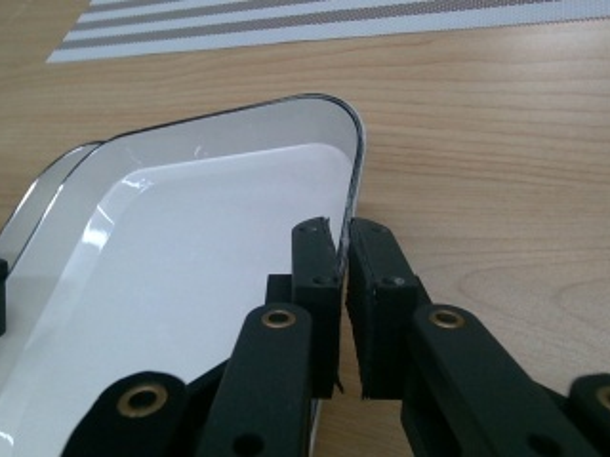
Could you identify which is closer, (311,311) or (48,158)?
(311,311)

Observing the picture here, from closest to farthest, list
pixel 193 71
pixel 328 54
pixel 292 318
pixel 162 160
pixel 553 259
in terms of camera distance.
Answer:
1. pixel 292 318
2. pixel 553 259
3. pixel 162 160
4. pixel 328 54
5. pixel 193 71

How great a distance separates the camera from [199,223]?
18.3 centimetres

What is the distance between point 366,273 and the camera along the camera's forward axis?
81mm

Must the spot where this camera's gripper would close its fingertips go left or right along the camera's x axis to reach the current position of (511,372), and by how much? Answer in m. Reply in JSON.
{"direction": "right", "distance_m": 0.021}

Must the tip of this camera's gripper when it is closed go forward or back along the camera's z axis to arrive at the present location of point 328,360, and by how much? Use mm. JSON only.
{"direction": "back", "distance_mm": 33}

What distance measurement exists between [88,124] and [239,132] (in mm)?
135

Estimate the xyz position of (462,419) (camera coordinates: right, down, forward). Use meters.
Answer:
(0.020, 0.025, 0.053)

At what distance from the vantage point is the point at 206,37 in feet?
0.893

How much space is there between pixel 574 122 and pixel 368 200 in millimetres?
86

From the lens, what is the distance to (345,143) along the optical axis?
16.6 centimetres

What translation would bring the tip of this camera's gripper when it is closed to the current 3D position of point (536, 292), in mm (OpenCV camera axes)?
(67, 12, 22)

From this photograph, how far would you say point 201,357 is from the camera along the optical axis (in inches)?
5.69

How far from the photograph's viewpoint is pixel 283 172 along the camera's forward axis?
0.591 ft

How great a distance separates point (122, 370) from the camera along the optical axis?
15.5 cm

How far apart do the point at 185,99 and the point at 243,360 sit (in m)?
0.216

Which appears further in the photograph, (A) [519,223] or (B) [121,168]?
(B) [121,168]

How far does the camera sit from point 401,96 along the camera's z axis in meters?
0.196

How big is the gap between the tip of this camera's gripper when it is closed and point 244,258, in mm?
63

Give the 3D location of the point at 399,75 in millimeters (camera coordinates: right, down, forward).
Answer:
(46, -75, 203)

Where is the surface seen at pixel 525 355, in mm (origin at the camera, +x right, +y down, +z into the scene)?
(68, 39, 127)

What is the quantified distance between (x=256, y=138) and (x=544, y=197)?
0.388ft

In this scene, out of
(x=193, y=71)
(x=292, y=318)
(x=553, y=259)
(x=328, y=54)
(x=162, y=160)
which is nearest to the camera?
(x=292, y=318)

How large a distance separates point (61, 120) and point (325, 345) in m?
0.277

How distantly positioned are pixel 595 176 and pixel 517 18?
0.097 metres

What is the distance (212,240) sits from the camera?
0.578 feet

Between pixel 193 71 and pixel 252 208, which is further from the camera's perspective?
pixel 193 71
